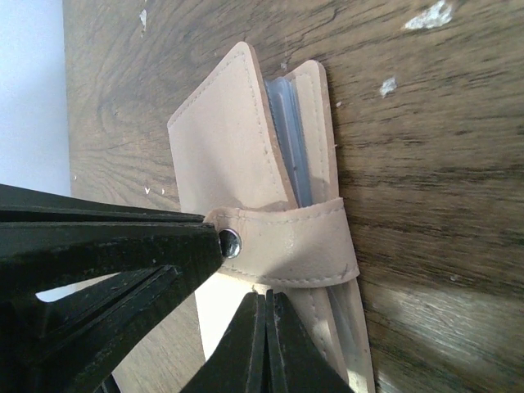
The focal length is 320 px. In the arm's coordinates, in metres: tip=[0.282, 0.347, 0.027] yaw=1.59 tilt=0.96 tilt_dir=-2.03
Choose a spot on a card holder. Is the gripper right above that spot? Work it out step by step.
Card holder: at (297, 251)
Spot straight below the gripper: (306, 298)
Error right in the image ≈ 0.013 m, ignoring height (the point only appears left of the landing spot because of the viewpoint)
Error up in the image ≈ 0.021 m
Image right, in the arm's axes = (cos(yaw), sin(yaw)) = (cos(1.59), sin(1.59)) = (-0.019, 1.000)
Image up, in the arm's axes = (-sin(yaw), cos(yaw)) = (-1.000, -0.019)
Move = error right × image right + error up × image up = 0.013 × (-0.019, 1.000) + 0.021 × (-1.000, -0.019) = (-0.021, 0.013) m
New position = tip + move = (0.282, 0.347) + (-0.021, 0.013) = (0.261, 0.360) m
Distance to move = √((-0.021)² + 0.013²) = 0.025 m
Lined up (within 0.02 m)? 0.025 ≥ 0.02, so no
